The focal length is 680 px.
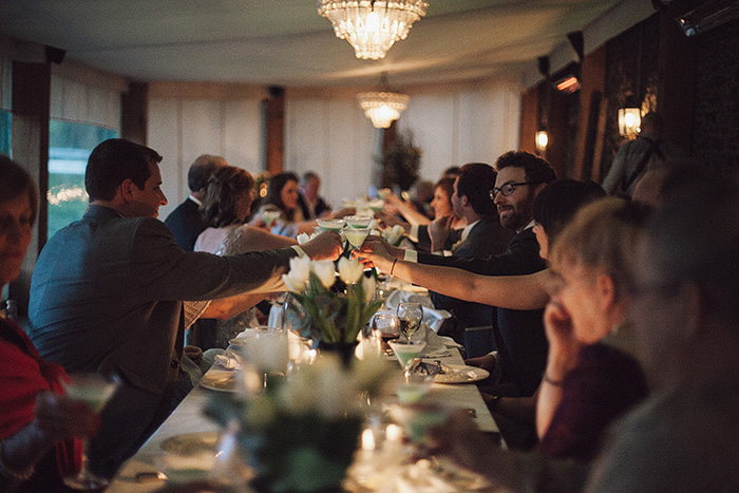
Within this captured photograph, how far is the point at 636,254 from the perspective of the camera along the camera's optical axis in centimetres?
121

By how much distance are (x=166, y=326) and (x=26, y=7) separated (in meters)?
4.66

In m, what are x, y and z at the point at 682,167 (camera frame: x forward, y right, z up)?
(1.20, 0.56, 0.14)

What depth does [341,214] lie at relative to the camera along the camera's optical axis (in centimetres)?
558

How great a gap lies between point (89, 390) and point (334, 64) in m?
8.70

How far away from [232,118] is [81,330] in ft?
35.8

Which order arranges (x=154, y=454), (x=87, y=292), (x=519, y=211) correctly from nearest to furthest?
1. (x=154, y=454)
2. (x=87, y=292)
3. (x=519, y=211)

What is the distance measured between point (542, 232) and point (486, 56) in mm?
7069

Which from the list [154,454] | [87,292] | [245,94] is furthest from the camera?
[245,94]

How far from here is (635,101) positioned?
6.15 m

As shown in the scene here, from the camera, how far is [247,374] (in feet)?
3.86

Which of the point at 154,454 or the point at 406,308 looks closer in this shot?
the point at 154,454

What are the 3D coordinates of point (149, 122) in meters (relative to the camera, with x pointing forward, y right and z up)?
(12.25, -3.98, 2.24)

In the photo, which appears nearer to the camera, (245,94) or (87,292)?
(87,292)

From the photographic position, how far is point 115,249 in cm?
229

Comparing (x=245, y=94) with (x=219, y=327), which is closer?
(x=219, y=327)

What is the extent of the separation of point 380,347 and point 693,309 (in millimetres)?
1366

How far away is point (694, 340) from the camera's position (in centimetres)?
101

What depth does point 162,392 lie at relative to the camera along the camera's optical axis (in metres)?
2.48

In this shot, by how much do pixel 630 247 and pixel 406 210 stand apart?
556 centimetres

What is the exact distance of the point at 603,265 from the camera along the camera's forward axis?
4.41 ft

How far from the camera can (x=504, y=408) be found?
8.19 ft

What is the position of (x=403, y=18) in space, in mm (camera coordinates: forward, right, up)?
(4637, 235, 1562)
